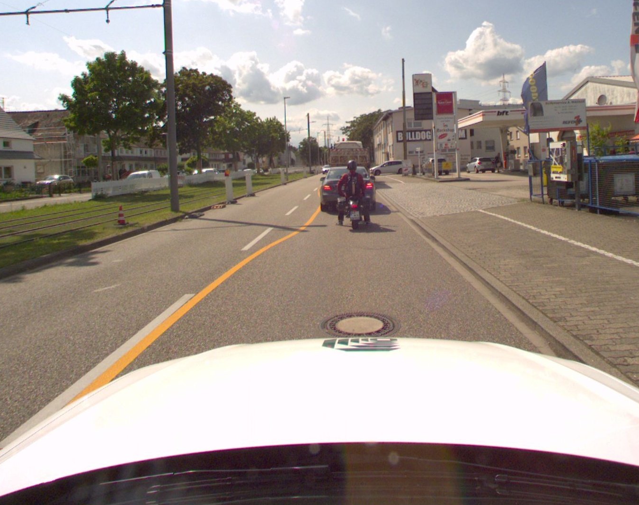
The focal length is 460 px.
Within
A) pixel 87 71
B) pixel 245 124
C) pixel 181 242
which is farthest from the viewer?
pixel 245 124

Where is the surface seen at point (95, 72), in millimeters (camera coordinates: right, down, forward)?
(-14267, -11304, 28780)

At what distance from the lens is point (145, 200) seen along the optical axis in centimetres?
2777

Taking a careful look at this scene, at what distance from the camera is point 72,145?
54.8 meters

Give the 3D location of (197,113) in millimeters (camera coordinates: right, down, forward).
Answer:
(-11840, -13334, 43876)

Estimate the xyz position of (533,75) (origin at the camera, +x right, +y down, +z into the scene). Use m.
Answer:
(10.75, -8.66, 21.11)

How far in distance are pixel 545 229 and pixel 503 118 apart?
2739 cm

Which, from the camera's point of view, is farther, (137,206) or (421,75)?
(421,75)

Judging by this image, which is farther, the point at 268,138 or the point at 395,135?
the point at 268,138

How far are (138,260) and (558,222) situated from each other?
8477 millimetres

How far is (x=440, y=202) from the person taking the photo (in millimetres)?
15991

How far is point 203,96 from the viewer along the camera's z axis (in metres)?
44.2

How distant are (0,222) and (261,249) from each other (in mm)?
13572

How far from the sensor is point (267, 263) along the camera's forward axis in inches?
295

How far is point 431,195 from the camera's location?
19445mm

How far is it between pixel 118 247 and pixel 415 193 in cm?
1415

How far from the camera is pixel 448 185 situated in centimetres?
2532

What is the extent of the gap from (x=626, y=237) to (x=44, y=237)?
1342 cm

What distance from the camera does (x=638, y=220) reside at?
943 centimetres

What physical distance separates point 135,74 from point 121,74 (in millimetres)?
862

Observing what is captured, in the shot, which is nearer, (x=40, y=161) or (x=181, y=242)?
(x=181, y=242)

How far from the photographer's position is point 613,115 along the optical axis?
33791mm

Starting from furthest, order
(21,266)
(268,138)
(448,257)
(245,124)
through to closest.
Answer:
1. (268,138)
2. (245,124)
3. (21,266)
4. (448,257)
